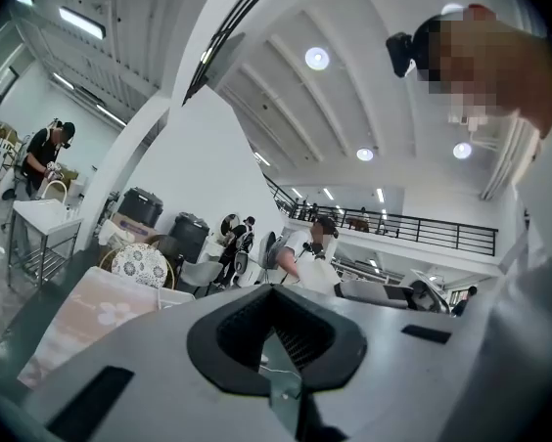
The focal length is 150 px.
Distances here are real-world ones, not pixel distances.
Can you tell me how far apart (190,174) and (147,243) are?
153.6 centimetres

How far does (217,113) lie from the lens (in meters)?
2.584

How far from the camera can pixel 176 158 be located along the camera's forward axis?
2.250 metres

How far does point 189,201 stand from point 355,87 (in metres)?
5.269

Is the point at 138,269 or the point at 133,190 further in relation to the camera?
the point at 133,190

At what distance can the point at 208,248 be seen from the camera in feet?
8.670

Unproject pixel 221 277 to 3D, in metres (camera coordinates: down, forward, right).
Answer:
(1.146, 2.785, -1.085)

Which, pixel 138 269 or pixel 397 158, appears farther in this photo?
pixel 397 158

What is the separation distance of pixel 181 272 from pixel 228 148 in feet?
8.686

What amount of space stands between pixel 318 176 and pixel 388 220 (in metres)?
3.632

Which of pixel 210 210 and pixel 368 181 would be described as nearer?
pixel 210 210

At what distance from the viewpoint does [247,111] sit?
5.311m

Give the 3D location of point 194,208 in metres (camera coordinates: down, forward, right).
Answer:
(-0.231, 2.632, -1.584)

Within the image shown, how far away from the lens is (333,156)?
255.42 inches

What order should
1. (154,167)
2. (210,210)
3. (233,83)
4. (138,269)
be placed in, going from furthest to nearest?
(233,83), (210,210), (154,167), (138,269)

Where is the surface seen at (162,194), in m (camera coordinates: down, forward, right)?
(-0.464, 2.184, -1.987)

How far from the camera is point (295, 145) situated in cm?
659.0

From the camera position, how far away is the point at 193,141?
7.834 feet

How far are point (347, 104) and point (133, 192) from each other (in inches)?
237.33

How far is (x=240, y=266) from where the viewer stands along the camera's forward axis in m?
2.910

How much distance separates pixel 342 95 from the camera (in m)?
3.649

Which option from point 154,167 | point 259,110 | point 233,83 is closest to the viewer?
point 154,167

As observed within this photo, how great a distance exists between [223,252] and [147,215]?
1560 millimetres
